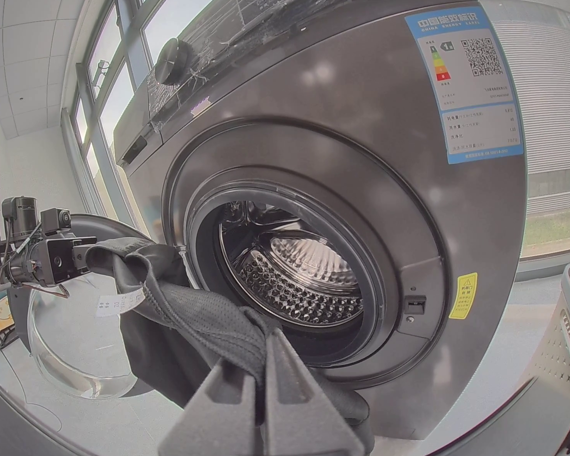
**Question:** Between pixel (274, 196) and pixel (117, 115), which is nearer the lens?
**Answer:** Pixel (274, 196).

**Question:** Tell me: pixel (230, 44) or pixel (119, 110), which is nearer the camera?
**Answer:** Pixel (230, 44).

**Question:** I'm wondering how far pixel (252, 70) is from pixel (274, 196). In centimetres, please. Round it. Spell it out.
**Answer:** Thirteen centimetres.

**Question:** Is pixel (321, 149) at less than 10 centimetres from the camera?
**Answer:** Nope.

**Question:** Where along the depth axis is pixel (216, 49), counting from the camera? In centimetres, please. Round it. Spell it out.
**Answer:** Fifteen centimetres.

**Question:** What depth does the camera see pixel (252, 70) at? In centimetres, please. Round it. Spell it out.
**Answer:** Fifteen centimetres.

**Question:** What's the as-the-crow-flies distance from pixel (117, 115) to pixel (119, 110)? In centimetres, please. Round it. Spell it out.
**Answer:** Eight centimetres.

